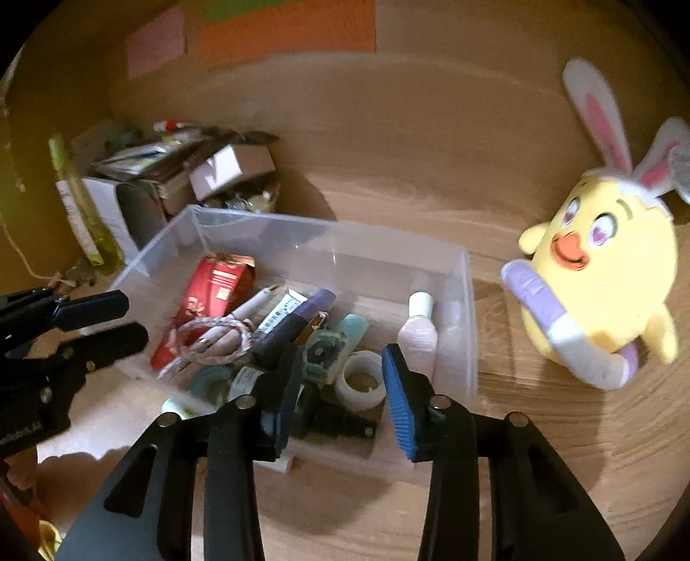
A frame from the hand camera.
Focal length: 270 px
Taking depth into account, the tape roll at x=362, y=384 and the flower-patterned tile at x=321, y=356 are 3.6cm apart.
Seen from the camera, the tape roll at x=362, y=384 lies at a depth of 17.7cm.
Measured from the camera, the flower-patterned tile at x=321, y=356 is 17.4cm away.
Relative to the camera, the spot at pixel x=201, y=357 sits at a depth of 18.2cm.
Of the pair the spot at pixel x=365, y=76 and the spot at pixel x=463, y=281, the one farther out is the spot at pixel x=365, y=76.
